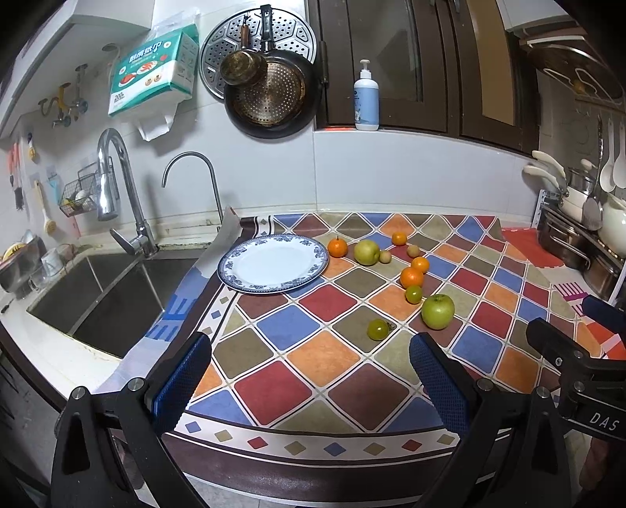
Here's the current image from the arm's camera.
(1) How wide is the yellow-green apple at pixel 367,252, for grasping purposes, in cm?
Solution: approximately 5.2 cm
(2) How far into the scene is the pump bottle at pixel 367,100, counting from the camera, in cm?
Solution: approximately 45.5 cm
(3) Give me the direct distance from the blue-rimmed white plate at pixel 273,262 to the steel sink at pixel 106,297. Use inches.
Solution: approximately 17.7 in
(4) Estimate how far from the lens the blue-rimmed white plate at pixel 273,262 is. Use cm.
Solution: approximately 48.3 cm
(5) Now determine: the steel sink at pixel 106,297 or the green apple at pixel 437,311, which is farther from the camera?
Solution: the steel sink
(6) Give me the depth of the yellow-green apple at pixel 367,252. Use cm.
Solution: approximately 43.7 cm
